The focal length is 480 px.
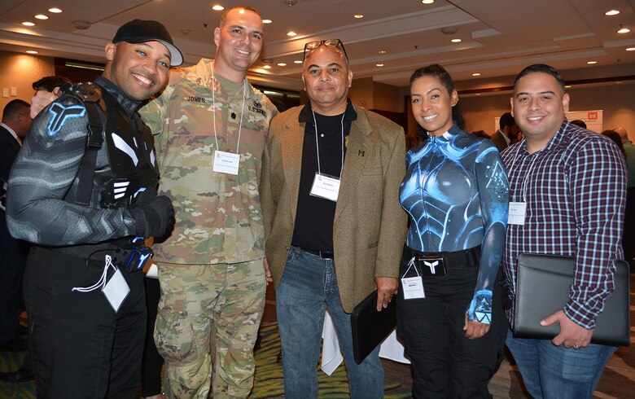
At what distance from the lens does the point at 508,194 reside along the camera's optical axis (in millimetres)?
1919

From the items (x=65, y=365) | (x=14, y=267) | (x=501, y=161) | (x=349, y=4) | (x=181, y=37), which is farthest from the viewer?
(x=181, y=37)

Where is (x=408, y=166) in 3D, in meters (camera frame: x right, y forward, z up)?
(0.42, 2.24, 0.15)

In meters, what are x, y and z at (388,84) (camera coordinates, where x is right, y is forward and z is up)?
(2.11, 14.21, 3.42)

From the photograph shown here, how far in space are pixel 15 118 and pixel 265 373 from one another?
330 cm

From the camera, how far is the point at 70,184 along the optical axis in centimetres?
153

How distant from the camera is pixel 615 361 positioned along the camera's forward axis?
3.84 m

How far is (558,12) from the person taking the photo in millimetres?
7496

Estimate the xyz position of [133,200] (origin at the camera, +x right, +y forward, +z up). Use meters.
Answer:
(-0.70, 1.81, 0.00)

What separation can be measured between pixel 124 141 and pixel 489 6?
6.86 m

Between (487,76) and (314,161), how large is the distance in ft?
39.9

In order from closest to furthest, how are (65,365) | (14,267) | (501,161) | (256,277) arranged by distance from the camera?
(65,365) → (501,161) → (256,277) → (14,267)

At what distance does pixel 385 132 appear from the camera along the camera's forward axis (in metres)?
2.30

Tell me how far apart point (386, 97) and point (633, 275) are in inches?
338

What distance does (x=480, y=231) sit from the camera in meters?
2.00

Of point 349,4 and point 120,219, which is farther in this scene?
point 349,4

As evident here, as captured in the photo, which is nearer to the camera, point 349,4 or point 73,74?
point 349,4

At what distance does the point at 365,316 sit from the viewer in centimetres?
212

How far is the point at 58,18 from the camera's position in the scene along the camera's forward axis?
8.01 m

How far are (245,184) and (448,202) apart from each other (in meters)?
0.95

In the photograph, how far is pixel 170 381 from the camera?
7.27ft

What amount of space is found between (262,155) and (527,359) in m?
1.52

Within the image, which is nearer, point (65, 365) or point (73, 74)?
point (65, 365)
